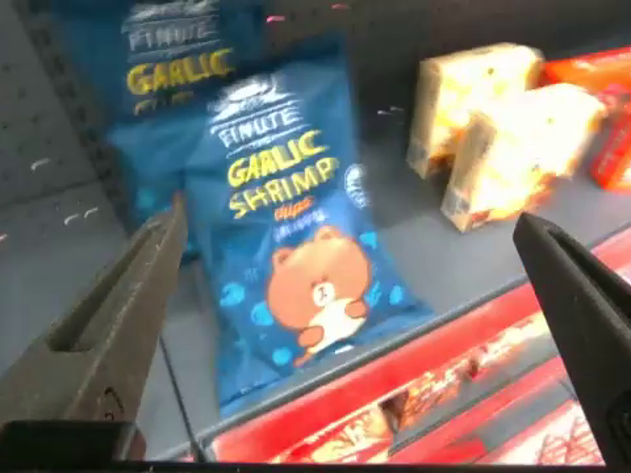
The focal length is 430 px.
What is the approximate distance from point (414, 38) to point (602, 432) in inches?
20.87

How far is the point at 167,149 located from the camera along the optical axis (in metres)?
0.315

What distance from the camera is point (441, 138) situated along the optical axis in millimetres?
549

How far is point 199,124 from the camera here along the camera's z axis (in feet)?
1.022

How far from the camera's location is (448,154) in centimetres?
57.4

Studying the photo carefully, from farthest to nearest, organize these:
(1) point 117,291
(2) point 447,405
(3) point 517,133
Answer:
(2) point 447,405 > (3) point 517,133 > (1) point 117,291

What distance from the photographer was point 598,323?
8.5cm

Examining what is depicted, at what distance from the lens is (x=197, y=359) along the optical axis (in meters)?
0.408

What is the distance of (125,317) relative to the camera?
8.5cm

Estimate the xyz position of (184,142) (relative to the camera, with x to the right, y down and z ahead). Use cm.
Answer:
(-9.4, -6.8, 31.3)

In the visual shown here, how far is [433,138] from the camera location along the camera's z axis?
0.545 meters

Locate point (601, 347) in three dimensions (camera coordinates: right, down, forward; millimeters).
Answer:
(57, 22, 84)

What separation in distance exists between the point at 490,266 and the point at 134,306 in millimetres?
470

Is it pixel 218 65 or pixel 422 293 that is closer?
pixel 218 65

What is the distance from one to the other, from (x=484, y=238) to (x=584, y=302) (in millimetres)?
460

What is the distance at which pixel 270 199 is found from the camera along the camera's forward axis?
332 millimetres

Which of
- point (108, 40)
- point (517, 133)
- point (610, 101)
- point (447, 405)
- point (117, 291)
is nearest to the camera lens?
point (117, 291)

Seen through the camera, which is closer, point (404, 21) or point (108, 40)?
point (108, 40)

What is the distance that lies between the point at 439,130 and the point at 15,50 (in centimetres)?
44.5

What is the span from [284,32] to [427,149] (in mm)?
233

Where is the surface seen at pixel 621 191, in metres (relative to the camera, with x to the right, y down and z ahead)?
(0.422, -0.063, 0.584)

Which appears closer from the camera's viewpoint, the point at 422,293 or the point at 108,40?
the point at 108,40

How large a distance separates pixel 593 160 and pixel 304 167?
50.6cm
